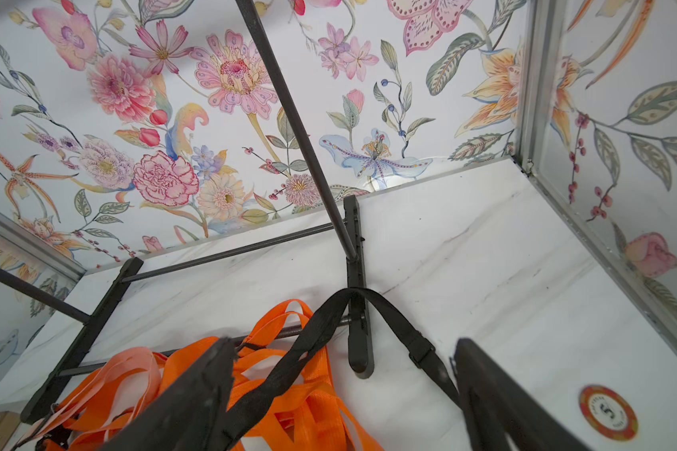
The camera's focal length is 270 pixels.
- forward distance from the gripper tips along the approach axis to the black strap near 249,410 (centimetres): 9
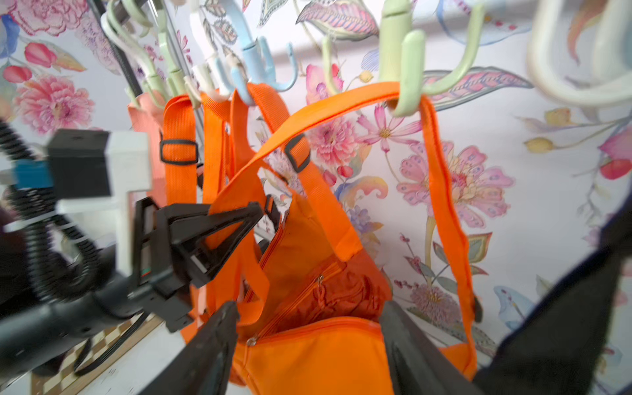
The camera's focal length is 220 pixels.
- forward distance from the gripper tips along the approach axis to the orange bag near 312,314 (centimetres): 19
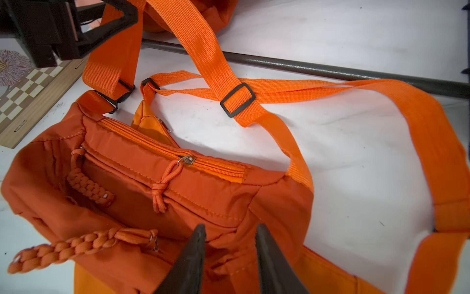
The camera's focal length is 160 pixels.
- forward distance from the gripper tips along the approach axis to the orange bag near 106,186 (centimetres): 8
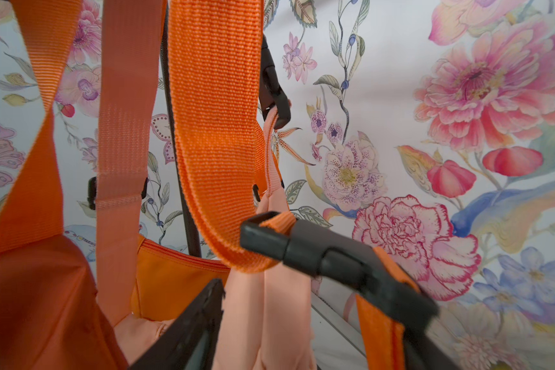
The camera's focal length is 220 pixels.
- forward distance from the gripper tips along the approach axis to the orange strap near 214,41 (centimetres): 2
